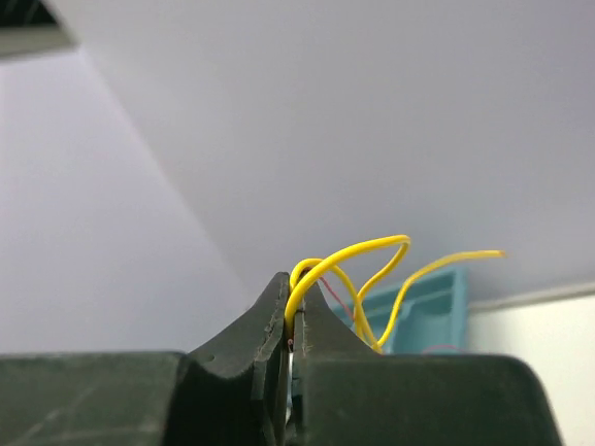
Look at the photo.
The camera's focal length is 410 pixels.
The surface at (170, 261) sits 102 cm from the camera.
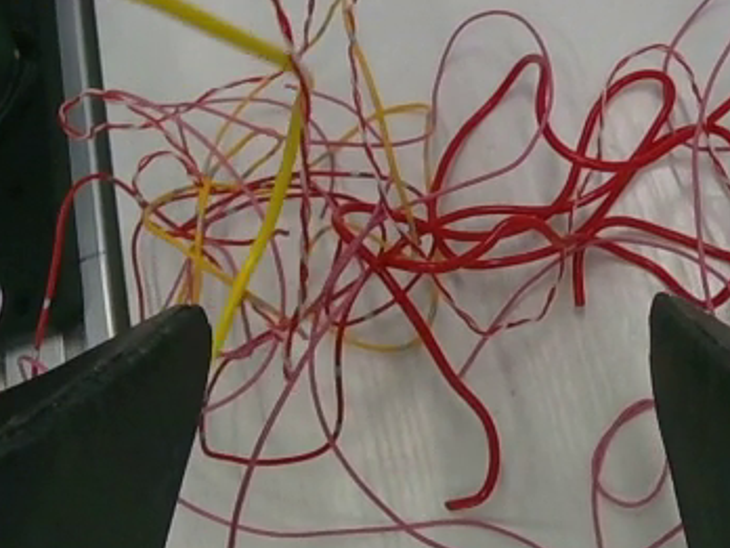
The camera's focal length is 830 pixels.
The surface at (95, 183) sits 29 cm from the camera.
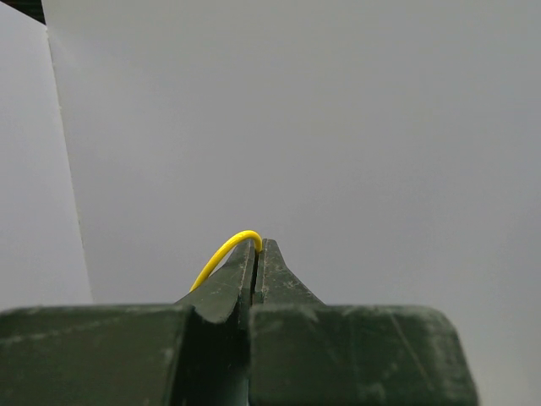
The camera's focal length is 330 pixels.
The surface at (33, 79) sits 55 cm from the camera.
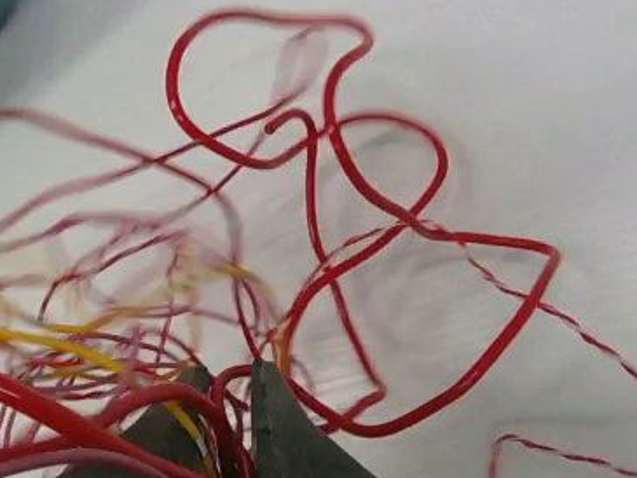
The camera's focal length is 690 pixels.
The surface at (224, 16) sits 25 cm from the camera.
